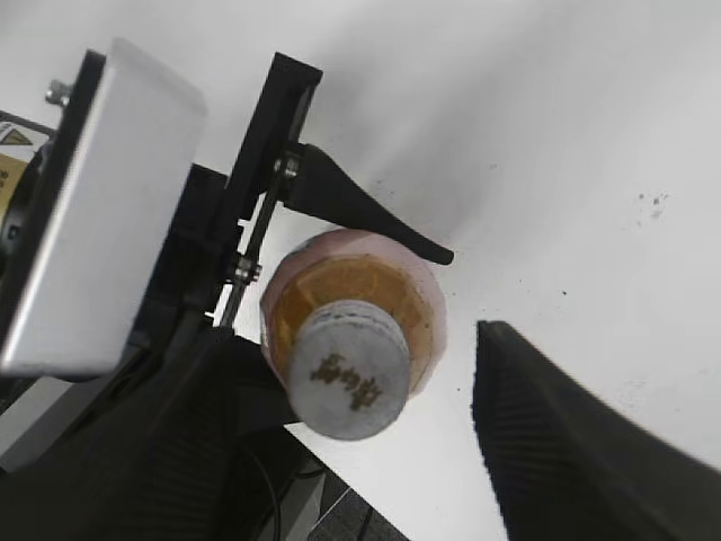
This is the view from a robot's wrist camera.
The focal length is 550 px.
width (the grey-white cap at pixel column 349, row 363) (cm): 3
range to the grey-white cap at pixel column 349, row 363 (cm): 13
